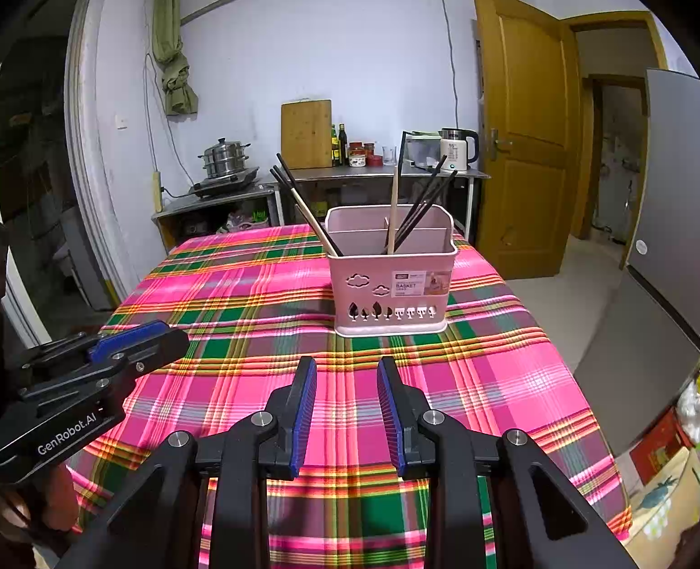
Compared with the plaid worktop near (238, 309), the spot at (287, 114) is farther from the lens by one hundred five centimetres.
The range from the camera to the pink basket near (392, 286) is thirty-two centimetres.
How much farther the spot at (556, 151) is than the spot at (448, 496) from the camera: one hundred twenty-one centimetres.
